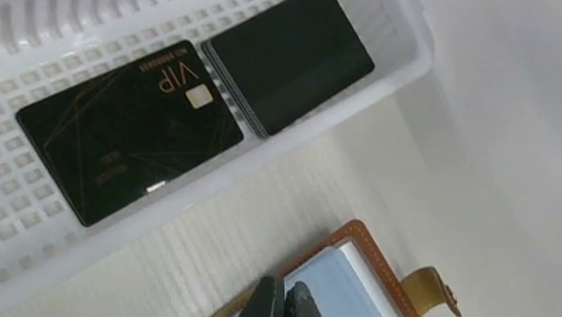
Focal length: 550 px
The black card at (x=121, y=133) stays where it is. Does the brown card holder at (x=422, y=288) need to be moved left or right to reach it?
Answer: left
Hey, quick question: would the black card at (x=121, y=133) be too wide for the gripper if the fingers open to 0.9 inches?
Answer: yes
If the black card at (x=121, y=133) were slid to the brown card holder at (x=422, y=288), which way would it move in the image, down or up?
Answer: down
